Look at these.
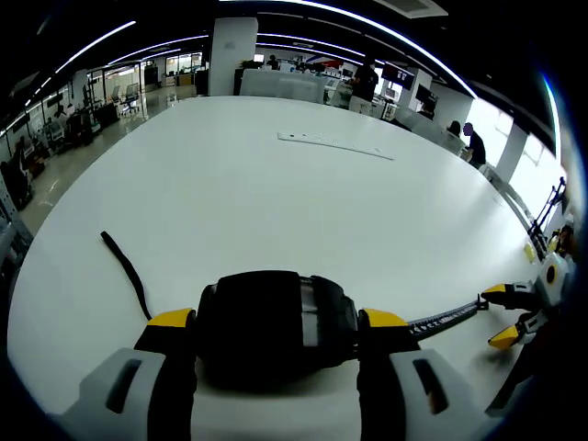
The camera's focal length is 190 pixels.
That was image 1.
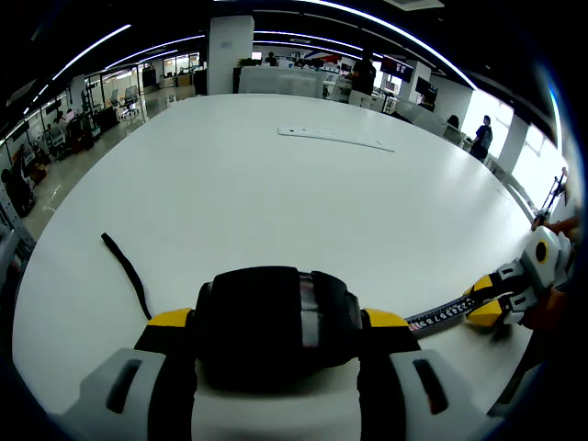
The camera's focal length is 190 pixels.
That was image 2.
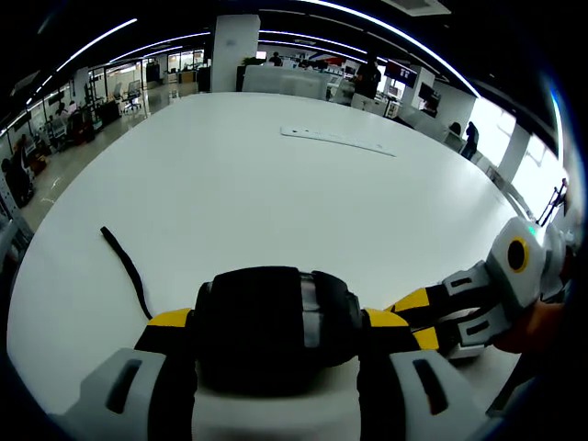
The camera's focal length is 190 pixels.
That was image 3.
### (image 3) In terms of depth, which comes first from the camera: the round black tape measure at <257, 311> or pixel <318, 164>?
The round black tape measure at <257, 311>.

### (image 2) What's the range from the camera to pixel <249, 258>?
17.1cm.

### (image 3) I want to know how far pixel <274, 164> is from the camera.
28.6cm.

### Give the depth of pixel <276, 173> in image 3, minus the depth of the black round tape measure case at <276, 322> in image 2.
20.9cm.

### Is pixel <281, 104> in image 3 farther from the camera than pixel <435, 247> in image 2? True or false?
True.

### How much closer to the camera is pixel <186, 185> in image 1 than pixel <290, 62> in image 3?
346.9cm.

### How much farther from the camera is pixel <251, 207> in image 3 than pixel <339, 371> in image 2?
10.7cm.

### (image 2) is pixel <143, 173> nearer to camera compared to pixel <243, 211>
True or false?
False.

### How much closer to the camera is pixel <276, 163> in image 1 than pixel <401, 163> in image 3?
10.0cm.

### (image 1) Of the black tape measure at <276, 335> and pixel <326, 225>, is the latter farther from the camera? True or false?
True.

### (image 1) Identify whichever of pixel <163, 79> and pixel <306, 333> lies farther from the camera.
Pixel <163, 79>.

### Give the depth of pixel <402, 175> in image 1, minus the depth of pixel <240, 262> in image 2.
20.4cm.

